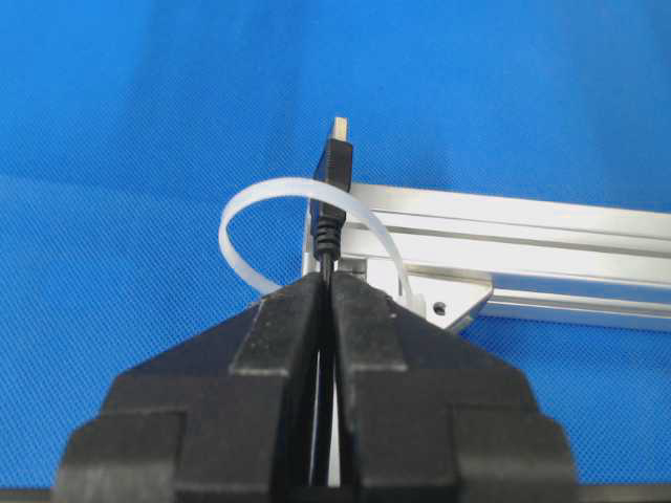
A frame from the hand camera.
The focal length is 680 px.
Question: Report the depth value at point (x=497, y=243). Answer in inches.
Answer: I'd say 8.1 inches.

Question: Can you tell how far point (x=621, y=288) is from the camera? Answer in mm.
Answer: Point (x=621, y=288) sits about 204 millimeters away.

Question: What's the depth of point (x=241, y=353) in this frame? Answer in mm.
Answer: The depth is 104 millimeters.

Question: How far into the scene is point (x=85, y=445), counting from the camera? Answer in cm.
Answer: I'd estimate 8.0 centimeters.

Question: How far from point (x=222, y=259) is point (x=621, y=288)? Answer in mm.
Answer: I'd say 125 millimeters.

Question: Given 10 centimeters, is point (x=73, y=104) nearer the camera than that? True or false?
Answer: false

